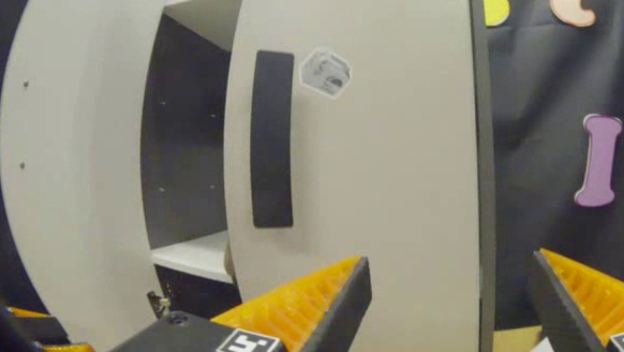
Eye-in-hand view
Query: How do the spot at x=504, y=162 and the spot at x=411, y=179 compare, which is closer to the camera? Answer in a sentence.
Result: It looks like the spot at x=411, y=179 is nearer.
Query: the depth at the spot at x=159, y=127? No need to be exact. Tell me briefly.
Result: Maybe 542 millimeters.
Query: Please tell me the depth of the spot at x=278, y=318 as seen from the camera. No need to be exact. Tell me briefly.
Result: 112 millimeters, roughly.
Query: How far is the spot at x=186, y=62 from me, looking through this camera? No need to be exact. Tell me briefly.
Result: Looks like 589 millimeters.
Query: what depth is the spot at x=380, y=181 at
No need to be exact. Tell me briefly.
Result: Close to 334 millimeters.
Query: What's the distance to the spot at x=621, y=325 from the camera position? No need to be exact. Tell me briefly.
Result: 63 millimeters from the camera.
